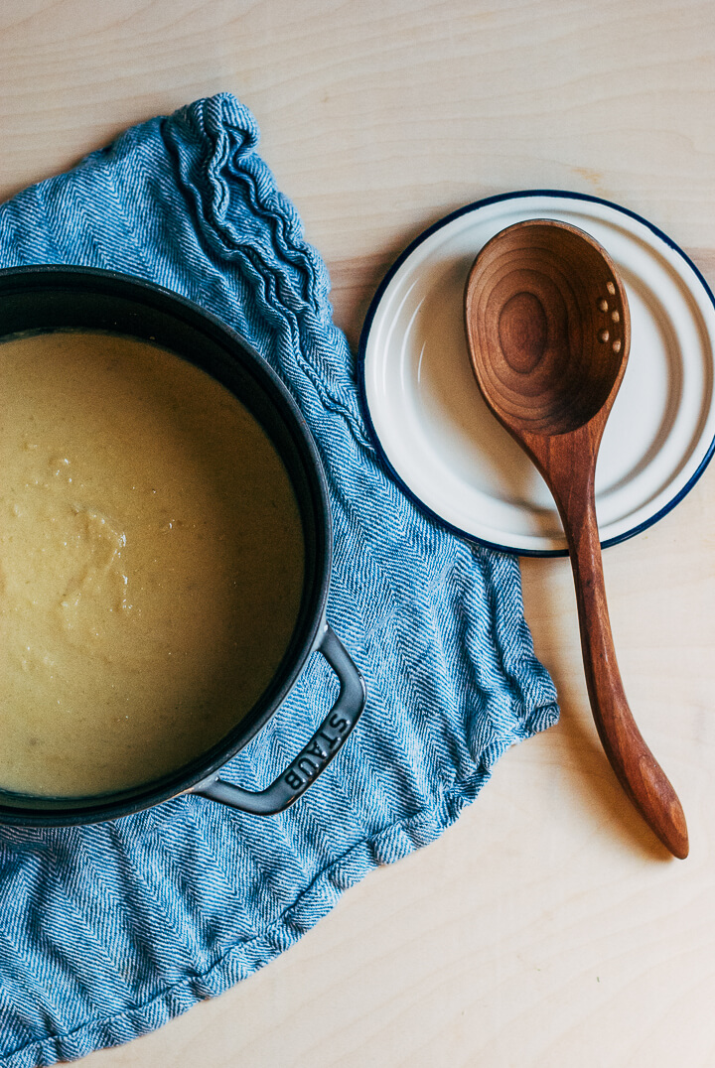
Q: What's the camera depth reading for the pot handle at pixel (310, 750) (inches)? Tell me briefly.
A: 18 inches or so.
Q: At what distance from the camera does the spoon handle at pixel (611, 685) appear (inches)? Tell me briefly.
A: 20 inches, roughly.
Q: Measure the straight-line distance from the pot handle at pixel (310, 750) to the wooden spoon at pixel (559, 429). In inches, please. Tell me briefly.
A: approx 7 inches
Q: Range to the wooden spoon at pixel (559, 429) (inches)? Tell me briefly.
A: Roughly 20 inches.
Q: Tell me how far into the scene the spot at pixel (580, 744) sits, measured from the camera. In inches, please. Tell me briefly.
A: 21 inches or so.
Q: Need depth of the spot at pixel (476, 849) from the camera. In inches, please. Tell me briefly.
A: Looks like 21 inches.
